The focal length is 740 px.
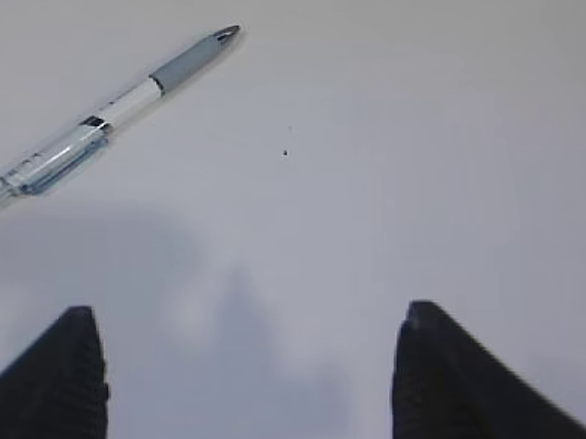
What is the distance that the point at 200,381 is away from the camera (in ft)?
0.99

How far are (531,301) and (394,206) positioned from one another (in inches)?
2.81

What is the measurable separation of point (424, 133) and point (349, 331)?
0.11 m

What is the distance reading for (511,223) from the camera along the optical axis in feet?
1.14

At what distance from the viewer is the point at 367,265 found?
1.085 feet

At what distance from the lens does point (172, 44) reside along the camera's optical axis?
1.192 feet

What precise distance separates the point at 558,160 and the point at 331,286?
0.13 meters

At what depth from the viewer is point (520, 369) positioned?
0.32m

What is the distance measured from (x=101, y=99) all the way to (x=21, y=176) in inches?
2.19

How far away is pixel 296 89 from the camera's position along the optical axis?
36.3 centimetres

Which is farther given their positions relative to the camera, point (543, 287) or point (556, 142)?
point (556, 142)

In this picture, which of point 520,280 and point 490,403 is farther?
point 520,280

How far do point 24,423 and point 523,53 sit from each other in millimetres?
358

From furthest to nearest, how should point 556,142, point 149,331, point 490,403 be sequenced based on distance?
point 556,142 > point 149,331 > point 490,403

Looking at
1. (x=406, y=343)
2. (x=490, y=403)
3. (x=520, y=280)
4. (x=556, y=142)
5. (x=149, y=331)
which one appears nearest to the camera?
(x=490, y=403)

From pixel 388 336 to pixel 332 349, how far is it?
0.03 meters

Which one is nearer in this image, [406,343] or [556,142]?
[406,343]

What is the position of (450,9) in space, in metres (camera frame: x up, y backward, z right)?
(0.112, -0.395, 0.084)

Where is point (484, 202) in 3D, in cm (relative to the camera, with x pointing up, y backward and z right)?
(0.8, -35.1, 8.9)

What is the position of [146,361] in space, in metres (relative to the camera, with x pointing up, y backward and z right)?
(-0.057, -0.302, -0.060)

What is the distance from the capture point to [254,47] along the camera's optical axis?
370 mm

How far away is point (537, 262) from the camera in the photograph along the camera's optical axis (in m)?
0.34

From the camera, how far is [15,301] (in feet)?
1.00
